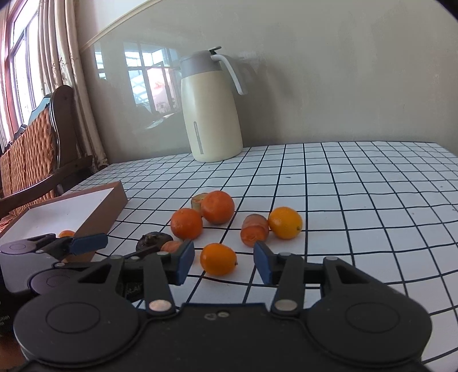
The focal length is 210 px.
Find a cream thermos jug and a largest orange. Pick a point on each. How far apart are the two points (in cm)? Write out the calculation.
Cream thermos jug: at (210, 115), depth ≈ 46.0 cm
Largest orange: at (217, 205), depth ≈ 25.5 cm
Gap in the image plane ≈ 19.5 cm
Depth gap = 46.0 − 25.5 = 20.5 cm
Straight-line distance = √(gap in the image plane² + depth gap²) = √(19.5² + 20.5²) = 28.3 cm
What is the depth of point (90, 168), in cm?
77.4
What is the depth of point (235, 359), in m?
0.04
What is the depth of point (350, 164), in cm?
35.5
